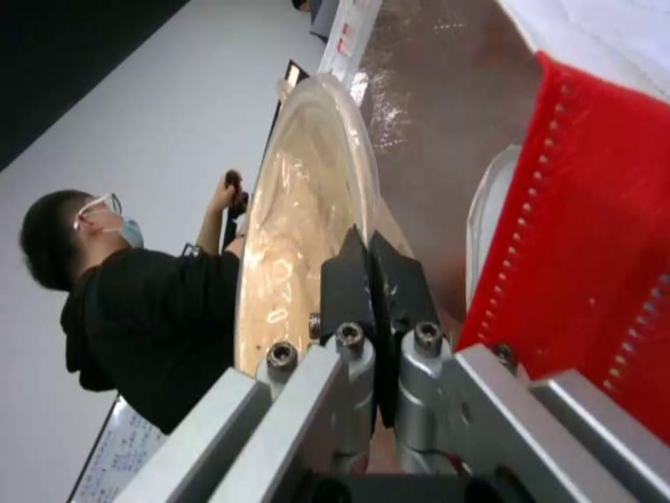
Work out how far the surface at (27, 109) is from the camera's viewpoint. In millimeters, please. 2960 mm.
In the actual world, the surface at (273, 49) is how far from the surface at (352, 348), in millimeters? 4471 mm.
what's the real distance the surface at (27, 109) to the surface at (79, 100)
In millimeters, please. 443 mm.
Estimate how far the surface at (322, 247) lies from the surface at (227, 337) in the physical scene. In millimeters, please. 649 mm.
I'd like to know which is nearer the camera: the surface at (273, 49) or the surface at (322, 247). The surface at (322, 247).
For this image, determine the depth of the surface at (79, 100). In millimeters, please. 3316 mm.
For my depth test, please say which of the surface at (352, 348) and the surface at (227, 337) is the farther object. The surface at (227, 337).
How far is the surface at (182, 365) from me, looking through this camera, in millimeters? 759 mm.
